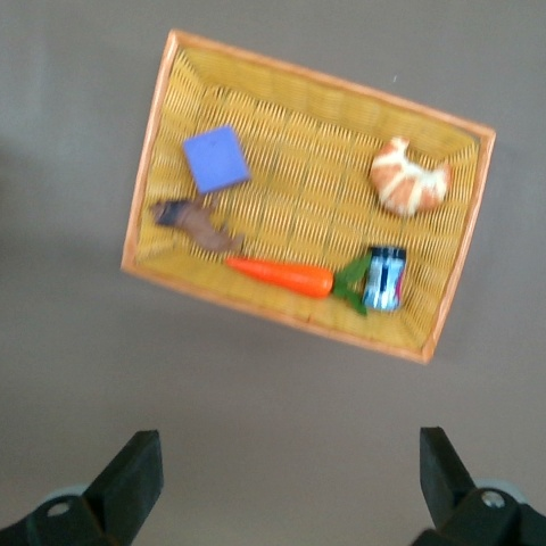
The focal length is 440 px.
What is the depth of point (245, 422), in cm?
61.0
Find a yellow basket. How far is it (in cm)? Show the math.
Position in the image: (312, 130)
Edge pixels: (143, 150), (467, 249)
Apparent size = √((467 - 143)² + (249 - 150)²) = 339 px
Physical size ≈ 39.4 cm
Depth = focal length × physical size / apparent size = 440 × 39.4 / 339 = 51.1 cm
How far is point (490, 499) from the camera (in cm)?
10.3
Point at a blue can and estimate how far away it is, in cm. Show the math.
Position in the image: (382, 292)
Edge pixels: (380, 310), (389, 246)
Apparent size = √((389 - 380)² + (310 - 246)²) = 65 px
Physical size ≈ 7.8 cm
Depth = focal length × physical size / apparent size = 440 × 7.8 / 65 = 52.8 cm
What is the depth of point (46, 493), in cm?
62.6
